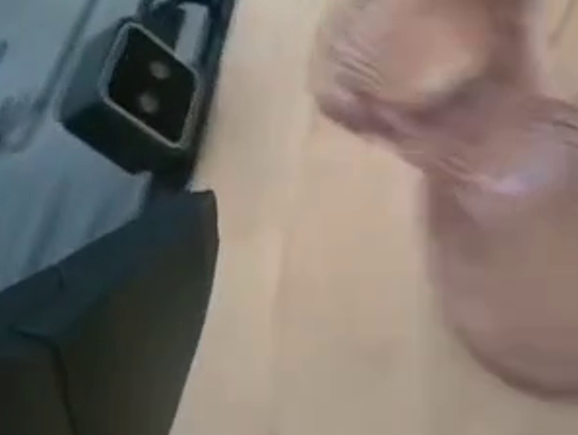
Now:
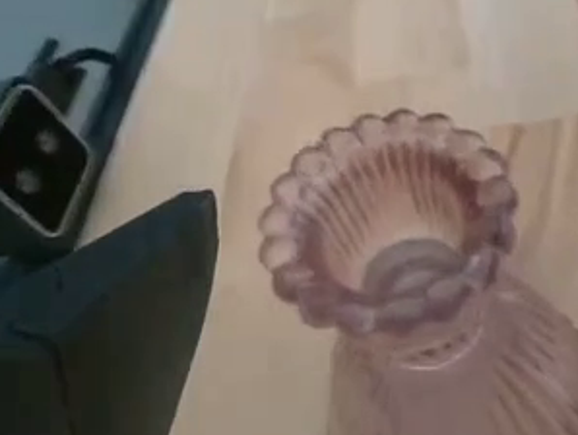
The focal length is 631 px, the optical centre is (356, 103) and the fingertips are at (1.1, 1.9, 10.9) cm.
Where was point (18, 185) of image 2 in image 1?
[142, 106]
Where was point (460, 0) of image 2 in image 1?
out of view
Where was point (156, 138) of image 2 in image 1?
[253, 64]
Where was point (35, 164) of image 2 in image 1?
[153, 88]
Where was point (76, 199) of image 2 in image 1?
[192, 114]
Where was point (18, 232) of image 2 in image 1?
[147, 146]
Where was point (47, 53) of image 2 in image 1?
out of view
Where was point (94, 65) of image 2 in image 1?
[192, 6]
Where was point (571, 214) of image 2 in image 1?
out of view
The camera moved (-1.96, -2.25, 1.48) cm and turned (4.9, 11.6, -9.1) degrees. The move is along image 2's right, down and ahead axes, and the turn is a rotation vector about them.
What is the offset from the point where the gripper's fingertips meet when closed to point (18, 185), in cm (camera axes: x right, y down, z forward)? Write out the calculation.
In image 1: (142, 106)
Lens distortion: small
Without the rotation = (142, 106) rotated by (-4.9, -11.6, 9.1) degrees = (-15, 115)
Disparity in y = 115 − 185 = -70 px
Pixels from centre = 115 − 103 = 12 px
Depth = (focal length × move down − pixels from centre × move ahead) ÷ disparity = (631 × (-2.25) − 12 × 1.48) ÷ (-70) = (-1419.75 − 17.76) ÷ (-70) = -1437.51 ÷ (-70) = 20.5 cm
Right of the camera = (x − centre x) × depth ÷ focal length = (18 − 356) × 20.5 ÷ 631 = -11.0 cm
Down from the camera = (y − centre y) × depth ÷ focal length = (185 − 103) × 20.5 ÷ 631 = 2.7 cm
Offset = (right, down, depth) − fingertips = (-11.0, 2.7, 20.5) − (1.1, 1.9, 10.9) = (-12.1, 0.8, 9.6) cm
Would the fingertips close on that exact spot? no
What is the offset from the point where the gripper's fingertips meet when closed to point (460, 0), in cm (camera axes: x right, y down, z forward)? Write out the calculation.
In image 1: out of view, so can't triangulate
Depth by eye ≈ 26.8 cm
Right of the camera = (x − centre x) × depth ÷ focal length = (460 − 356) × 26.8 ÷ 631 = 4.4 cm
Down from the camera = (y − centre y) × depth ÷ focal length = (0 − 103) × 26.8 ÷ 631 = -4.4 cm
Offset = (right, down, depth) − fingertips = (4.4, -4.4, 26.8) − (1.1, 1.9, 10.9) = (3.3, -6.3, 15.9) cm
Would the fingertips close on that exact spot? no
